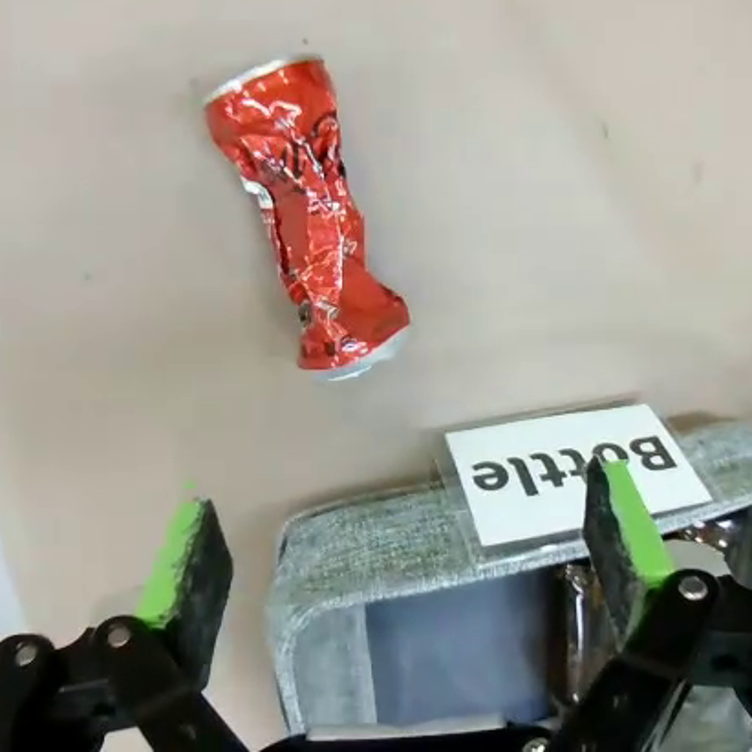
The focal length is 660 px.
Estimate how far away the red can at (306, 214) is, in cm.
24.4
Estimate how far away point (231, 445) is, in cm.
30.3
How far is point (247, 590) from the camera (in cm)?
32.3
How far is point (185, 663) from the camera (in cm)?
10.0
